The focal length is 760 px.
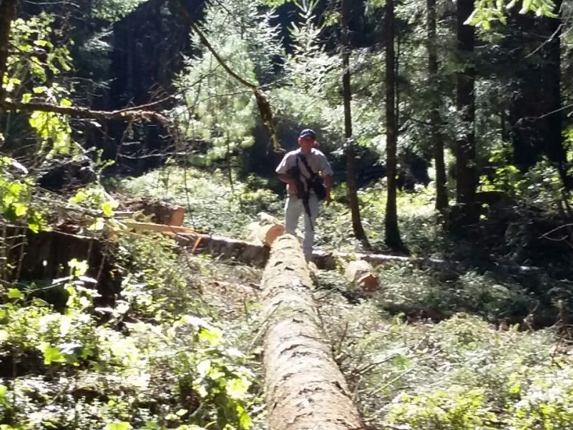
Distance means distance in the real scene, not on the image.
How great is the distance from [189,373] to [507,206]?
11.7 metres

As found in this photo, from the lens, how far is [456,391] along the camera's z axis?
5417 millimetres

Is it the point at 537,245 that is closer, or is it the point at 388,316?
the point at 388,316

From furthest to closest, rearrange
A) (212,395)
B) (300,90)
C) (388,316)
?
(300,90) > (388,316) > (212,395)

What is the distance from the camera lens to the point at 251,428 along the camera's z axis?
5.16 m

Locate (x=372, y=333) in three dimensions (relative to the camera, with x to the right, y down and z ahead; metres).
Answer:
(0.91, 1.25, 8.09)

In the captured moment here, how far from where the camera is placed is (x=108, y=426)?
13.1ft

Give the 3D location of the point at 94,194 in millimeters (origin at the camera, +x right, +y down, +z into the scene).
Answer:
(-1330, -143, 5258)

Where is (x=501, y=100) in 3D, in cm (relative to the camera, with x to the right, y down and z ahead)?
(460, -245, 1629)

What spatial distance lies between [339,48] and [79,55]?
33.5 feet

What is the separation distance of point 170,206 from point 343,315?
572 centimetres

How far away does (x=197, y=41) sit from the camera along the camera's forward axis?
1689 centimetres

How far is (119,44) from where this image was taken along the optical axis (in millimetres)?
34535

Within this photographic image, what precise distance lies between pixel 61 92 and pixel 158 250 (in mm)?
3042

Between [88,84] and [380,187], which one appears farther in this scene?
[380,187]

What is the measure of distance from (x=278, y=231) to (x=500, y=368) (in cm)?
655

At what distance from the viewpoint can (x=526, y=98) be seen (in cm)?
1748

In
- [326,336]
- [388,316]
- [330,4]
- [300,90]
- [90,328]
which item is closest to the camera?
[90,328]

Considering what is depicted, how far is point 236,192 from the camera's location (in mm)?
22157

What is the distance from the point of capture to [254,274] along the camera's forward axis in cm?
1081

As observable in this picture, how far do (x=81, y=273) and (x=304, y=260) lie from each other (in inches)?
194

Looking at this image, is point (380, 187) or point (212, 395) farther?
point (380, 187)

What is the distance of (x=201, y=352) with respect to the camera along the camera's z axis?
549cm
